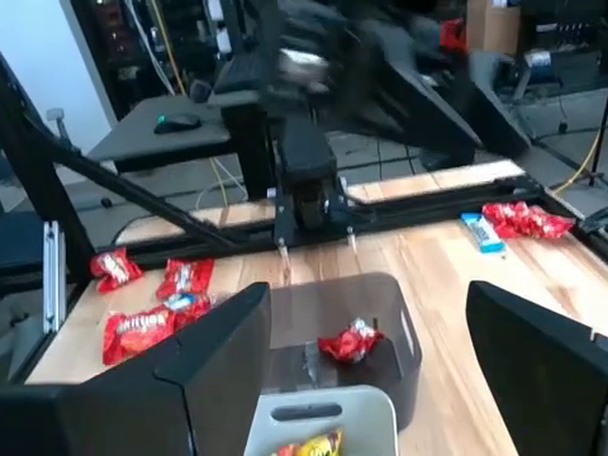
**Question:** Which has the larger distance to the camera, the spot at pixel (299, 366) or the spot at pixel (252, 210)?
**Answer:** spot at pixel (252, 210)

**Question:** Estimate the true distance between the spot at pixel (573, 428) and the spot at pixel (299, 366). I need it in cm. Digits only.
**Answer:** 40.1

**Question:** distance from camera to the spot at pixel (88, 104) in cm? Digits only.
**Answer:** 330.0

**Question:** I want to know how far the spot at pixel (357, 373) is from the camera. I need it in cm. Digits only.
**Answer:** 42.2

